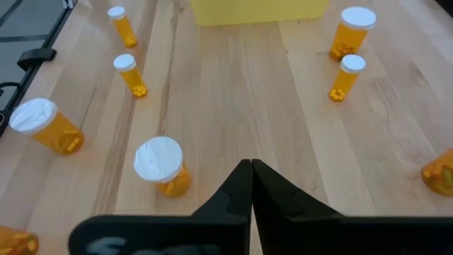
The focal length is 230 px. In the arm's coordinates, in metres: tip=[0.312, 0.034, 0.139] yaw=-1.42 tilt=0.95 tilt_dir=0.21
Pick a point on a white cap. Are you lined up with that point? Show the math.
White cap: at (158, 161)
Going straight down, the gripper lands at: (250, 227)
Gap right in the image ≈ -0.081 m
Gap up in the image ≈ 0.044 m
Image right, in the arm's axes = (cos(yaw), sin(yaw)) = (cos(-1.42), sin(-1.42)) = (0.150, -0.989)
Image up, in the arm's axes = (-sin(yaw), cos(yaw)) = (0.989, 0.150)
Move = gap right × image right + gap up × image up = -0.081 × (0.150, -0.989) + 0.044 × (0.989, 0.150) = (0.031, 0.087) m
Goal = tip + move = (0.312, 0.034) + (0.031, 0.087) = (0.343, 0.121) m
Distance to move = √(0.031² + 0.087²) = 0.092 m
Lined up (within 0.02 m)? 0.092 ≥ 0.02, so no
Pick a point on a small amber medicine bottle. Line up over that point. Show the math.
Small amber medicine bottle: at (359, 18)
Going straight down, the gripper lands at: (250, 227)
Gap right in the image ≈ 0.159 m
Gap up in the image ≈ 0.248 m
Image right, in the arm's axes = (cos(yaw), sin(yaw)) = (cos(-1.42), sin(-1.42)) = (0.150, -0.989)
Image up, in the arm's axes = (-sin(yaw), cos(yaw)) = (0.989, 0.150)
Move = gap right × image right + gap up × image up = 0.159 × (0.150, -0.989) + 0.248 × (0.989, 0.150) = (0.269, -0.120) m
Goal = tip + move = (0.312, 0.034) + (0.269, -0.120) = (0.581, -0.086) m
Distance to move = √(0.269² + (-0.120)²) = 0.295 m
Lined up already (within 0.02 m)? 0.295 ≥ 0.02, so no
